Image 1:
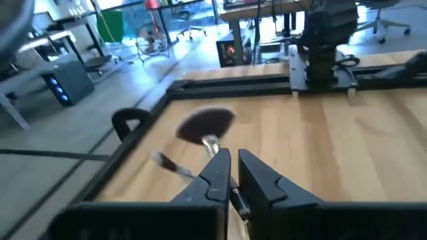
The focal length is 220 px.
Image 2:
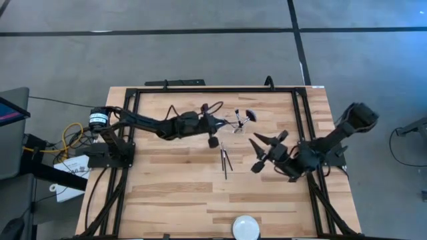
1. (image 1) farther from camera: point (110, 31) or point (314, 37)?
point (110, 31)
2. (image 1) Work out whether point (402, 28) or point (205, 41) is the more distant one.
point (205, 41)
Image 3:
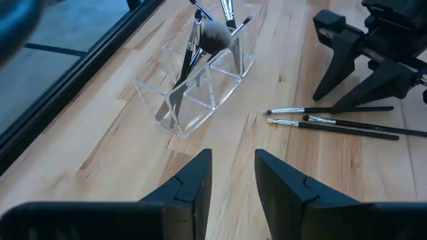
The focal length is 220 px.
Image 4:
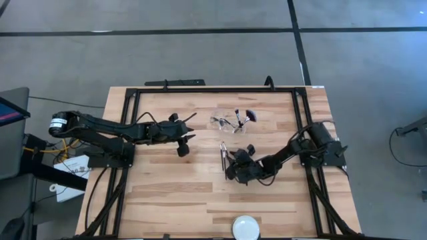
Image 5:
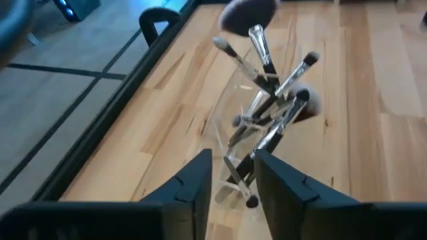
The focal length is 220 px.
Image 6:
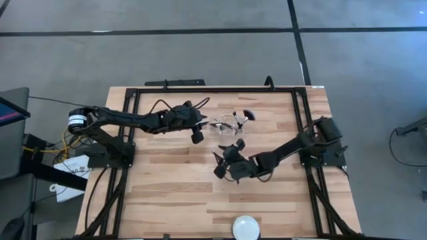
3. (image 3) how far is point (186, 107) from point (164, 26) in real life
around 23 cm
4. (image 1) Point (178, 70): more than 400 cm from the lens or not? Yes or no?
no
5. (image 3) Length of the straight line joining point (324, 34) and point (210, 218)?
around 26 cm
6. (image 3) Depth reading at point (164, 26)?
around 43 cm
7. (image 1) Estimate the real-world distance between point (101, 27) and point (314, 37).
around 467 cm
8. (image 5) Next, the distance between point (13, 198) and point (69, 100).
around 82 cm
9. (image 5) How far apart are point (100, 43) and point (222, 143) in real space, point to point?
around 260 cm
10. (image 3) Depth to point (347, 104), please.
around 25 cm
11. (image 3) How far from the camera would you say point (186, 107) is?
around 30 cm
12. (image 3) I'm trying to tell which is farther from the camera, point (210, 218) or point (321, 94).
point (321, 94)
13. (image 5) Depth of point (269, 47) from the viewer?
around 38 cm
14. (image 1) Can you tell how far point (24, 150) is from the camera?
around 227 cm
